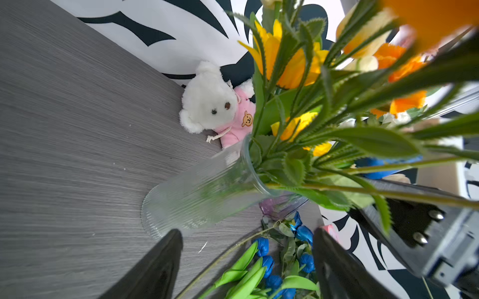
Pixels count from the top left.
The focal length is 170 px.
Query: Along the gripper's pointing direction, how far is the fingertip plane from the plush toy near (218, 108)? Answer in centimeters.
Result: 28.8 cm
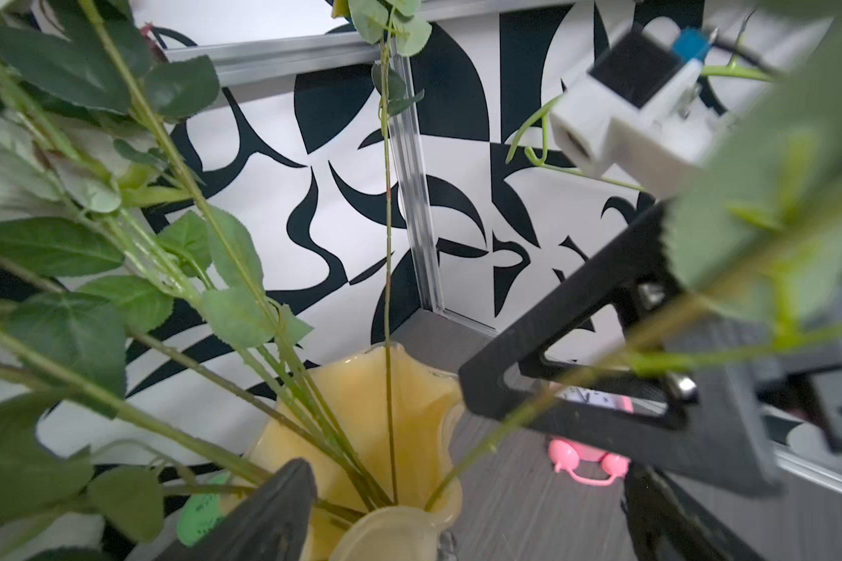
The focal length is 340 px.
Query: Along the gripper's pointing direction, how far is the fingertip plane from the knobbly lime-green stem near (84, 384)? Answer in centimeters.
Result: 3.4 cm
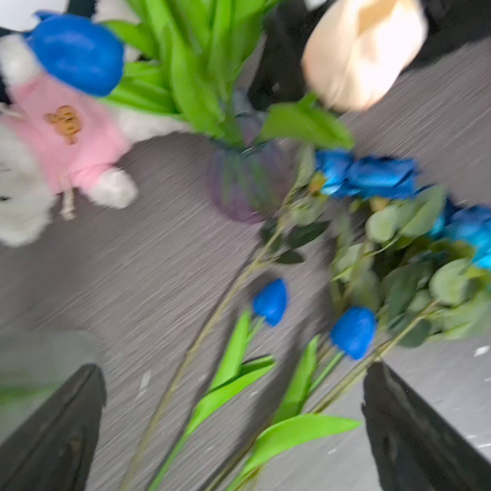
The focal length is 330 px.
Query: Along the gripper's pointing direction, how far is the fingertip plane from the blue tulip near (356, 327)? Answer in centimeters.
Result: 14.8 cm
